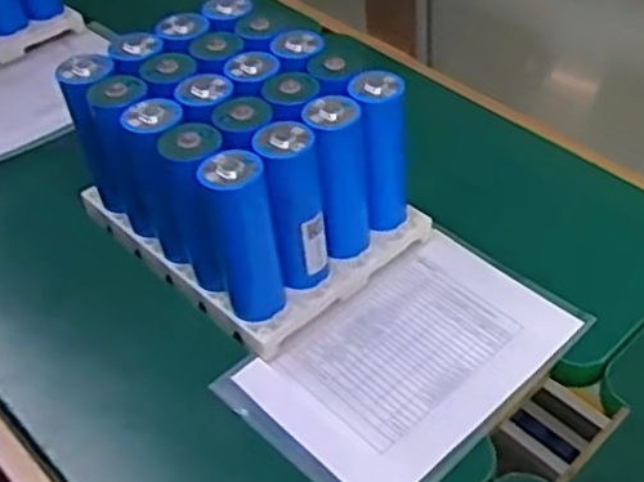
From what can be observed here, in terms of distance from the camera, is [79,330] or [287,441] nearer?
[287,441]

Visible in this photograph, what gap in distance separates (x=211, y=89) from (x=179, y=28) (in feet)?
0.288

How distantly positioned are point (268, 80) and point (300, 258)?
0.423 feet

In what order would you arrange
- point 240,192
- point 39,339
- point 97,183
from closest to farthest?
point 240,192 < point 39,339 < point 97,183

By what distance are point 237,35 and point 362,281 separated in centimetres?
21.2

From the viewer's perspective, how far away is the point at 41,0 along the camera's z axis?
91.2cm

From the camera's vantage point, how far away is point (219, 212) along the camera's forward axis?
551mm

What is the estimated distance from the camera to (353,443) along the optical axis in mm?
529

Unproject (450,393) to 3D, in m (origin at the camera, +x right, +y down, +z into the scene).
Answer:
(0.089, 0.106, 0.547)

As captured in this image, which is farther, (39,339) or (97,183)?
(97,183)

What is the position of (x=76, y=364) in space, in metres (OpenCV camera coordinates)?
(-0.174, 0.089, 0.610)

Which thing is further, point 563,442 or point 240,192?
point 563,442

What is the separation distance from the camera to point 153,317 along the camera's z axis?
0.631 m

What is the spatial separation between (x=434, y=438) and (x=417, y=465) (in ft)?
0.075

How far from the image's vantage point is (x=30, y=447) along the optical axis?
56.3 centimetres

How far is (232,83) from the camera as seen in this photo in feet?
1.911

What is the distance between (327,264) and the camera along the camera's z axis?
60.3 cm

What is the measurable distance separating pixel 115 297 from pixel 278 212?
0.184 metres

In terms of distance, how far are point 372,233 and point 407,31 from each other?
326mm

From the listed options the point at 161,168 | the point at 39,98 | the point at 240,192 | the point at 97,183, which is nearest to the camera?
the point at 240,192

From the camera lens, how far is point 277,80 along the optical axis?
0.579 meters

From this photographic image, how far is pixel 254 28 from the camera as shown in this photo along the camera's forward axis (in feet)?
2.085

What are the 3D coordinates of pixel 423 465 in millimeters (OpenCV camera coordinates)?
(65, 144, 508)
